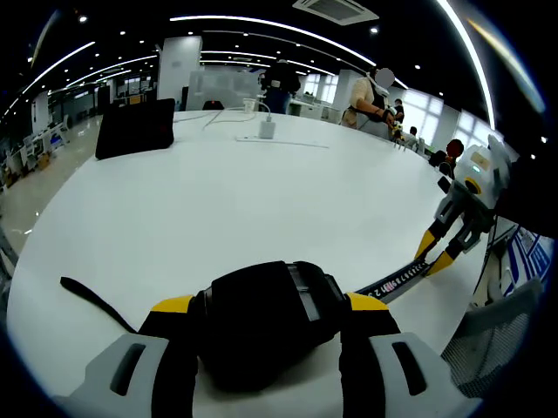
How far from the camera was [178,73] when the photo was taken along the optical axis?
126.54 inches

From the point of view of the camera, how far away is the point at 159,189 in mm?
252

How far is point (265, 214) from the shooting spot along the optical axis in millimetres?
249

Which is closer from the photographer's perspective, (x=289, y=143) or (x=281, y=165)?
(x=281, y=165)

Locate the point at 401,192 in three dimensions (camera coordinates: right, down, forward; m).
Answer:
(0.349, -0.056, 0.424)

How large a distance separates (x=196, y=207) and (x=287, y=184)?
0.163 m

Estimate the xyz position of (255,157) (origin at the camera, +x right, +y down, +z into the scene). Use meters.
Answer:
(-0.044, -0.124, 0.404)

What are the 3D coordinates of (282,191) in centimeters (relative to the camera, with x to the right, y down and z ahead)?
(1.1, -3.5, 30.4)

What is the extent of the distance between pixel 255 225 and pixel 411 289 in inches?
8.95

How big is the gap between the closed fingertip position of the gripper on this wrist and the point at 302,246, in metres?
0.104

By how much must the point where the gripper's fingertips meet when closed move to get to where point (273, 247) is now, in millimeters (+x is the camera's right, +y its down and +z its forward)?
(-6, -18, 91)

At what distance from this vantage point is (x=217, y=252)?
18.6 centimetres

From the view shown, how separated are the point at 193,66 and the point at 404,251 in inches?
212.58

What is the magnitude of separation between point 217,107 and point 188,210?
0.974 meters

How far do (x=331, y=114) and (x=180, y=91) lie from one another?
14.787 ft

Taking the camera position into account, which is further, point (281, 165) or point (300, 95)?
point (300, 95)

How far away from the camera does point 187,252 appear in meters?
0.177

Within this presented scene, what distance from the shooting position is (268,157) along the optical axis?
417 millimetres

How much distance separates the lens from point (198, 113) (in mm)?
786

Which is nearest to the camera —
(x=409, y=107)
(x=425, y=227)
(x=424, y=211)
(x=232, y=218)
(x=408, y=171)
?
(x=232, y=218)

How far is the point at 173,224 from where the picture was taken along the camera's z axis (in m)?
0.203

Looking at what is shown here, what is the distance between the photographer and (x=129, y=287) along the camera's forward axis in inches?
4.94

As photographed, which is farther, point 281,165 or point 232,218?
point 281,165

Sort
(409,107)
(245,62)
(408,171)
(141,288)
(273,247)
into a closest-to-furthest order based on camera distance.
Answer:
(141,288)
(273,247)
(408,171)
(409,107)
(245,62)

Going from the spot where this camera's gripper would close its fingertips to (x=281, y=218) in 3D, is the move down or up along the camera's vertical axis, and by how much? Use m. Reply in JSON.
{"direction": "up", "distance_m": 0.050}

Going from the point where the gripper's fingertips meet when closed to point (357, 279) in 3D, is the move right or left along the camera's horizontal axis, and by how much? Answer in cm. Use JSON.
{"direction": "right", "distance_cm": 8.9}

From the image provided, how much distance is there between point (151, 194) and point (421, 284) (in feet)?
1.383
